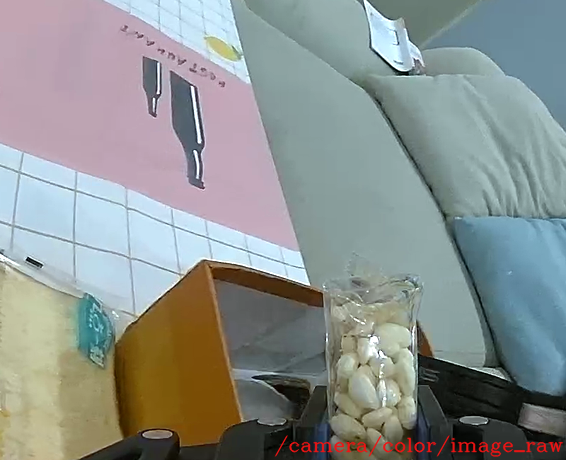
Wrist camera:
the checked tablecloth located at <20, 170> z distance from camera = 35.6 centimeters
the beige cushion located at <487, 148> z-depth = 102.6 centimeters
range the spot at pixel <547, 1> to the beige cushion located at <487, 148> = 87.9 centimeters
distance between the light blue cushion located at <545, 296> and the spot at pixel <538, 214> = 25.4 centimeters
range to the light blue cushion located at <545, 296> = 80.2 centimeters
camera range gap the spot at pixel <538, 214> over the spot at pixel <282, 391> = 63.4 centimeters
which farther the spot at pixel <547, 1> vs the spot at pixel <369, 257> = the spot at pixel <547, 1>
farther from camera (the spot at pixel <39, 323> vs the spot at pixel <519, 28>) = the spot at pixel <519, 28>
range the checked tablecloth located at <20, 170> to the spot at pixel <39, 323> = 14.8 centimeters
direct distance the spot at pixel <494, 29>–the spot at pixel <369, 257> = 131.8 centimeters
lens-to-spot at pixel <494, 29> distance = 161.4 centimeters
